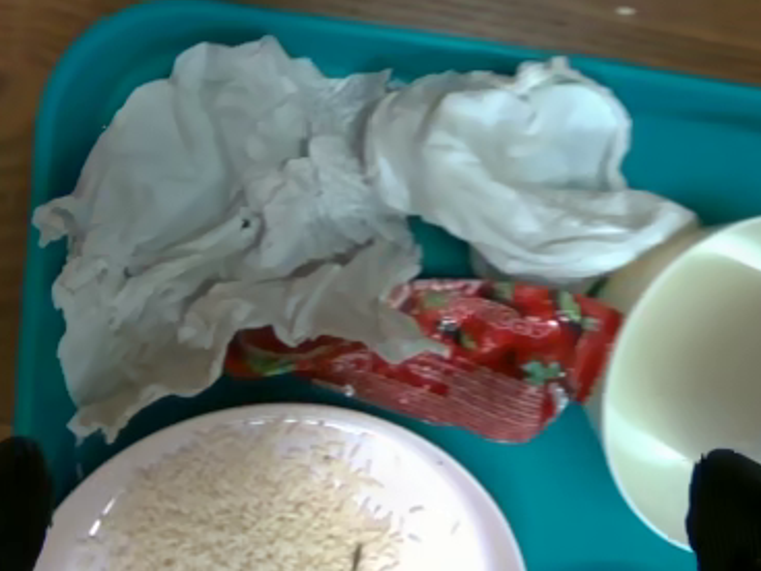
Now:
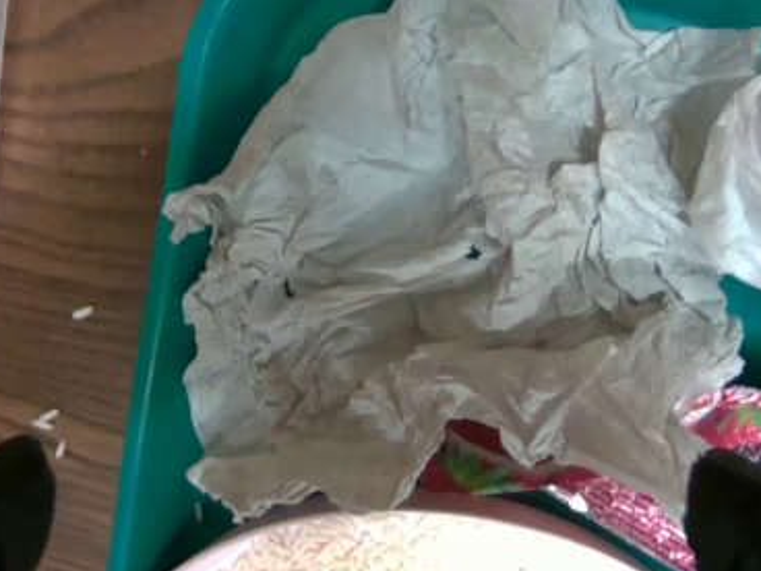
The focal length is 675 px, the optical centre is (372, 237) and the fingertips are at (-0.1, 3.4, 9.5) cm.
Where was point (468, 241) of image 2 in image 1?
[240, 215]
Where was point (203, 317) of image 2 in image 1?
[68, 300]
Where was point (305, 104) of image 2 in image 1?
[122, 141]
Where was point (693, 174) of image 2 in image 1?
[364, 155]
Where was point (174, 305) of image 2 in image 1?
[45, 298]
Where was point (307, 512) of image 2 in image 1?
[161, 427]
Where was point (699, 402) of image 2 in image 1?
[397, 294]
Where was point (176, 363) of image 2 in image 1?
[50, 343]
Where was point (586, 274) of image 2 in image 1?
[321, 230]
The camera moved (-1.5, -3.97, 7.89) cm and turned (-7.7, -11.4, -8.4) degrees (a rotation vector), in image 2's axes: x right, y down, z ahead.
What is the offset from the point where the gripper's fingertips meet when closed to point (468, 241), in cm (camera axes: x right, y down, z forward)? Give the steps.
Same point in image 1: (240, 215)
Lens distortion: small
Without the rotation = (240, 215) rotated by (7.7, 11.4, 8.4) degrees = (386, 115)
Shift in y = 115 - 241 = -126 px
Pixels from centre = 115 - 237 = -122 px
Depth = (focal length * move down - pixels from centre * move ahead) / shift = (675 * (-3.97) - (-122) * 7.89) / (-126) = (-2679.75 - (-962.58)) / (-126) = -1717.17 / (-126) = 13.6 cm
Right of the camera = (x - centre x) * depth / focal length = (468 - 372) * 13.6 / 675 = 1.9 cm
Down from the camera = (y - centre y) * depth / focal length = (241 - 237) * 13.6 / 675 = 0.1 cm
From the fingertips = (right, down, depth) - fingertips = (1.9, 0.1, 13.6) - (-0.1, 3.4, 9.5) = (2.0, -3.3, 4.1) cm
Is that point where the fingertips would close? no
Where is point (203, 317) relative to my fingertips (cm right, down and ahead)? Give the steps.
Same point in image 1: (68, 300)
Lens distortion: small
Without the rotation = (68, 300) rotated by (7.7, 11.4, 8.4) degrees = (219, 175)
Shift in y = 175 - 317 = -142 px
Pixels from centre = 175 - 237 = -62 px
Depth = (focal length * move down - pixels from centre * move ahead) / shift = (675 * (-3.97) - (-62) * 7.89) / (-142) = (-2679.75 - (-489.18)) / (-142) = -2190.57 / (-142) = 15.4 cm
Right of the camera = (x - centre x) * depth / focal length = (203 - 372) * 15.4 / 675 = -3.9 cm
Down from the camera = (y - centre y) * depth / focal length = (317 - 237) * 15.4 / 675 = 1.8 cm
From the fingertips = (right, down, depth) - fingertips = (-3.9, 1.8, 15.4) - (-0.1, 3.4, 9.5) = (-3.8, -1.6, 5.9) cm
Is that point where the fingertips would close? no
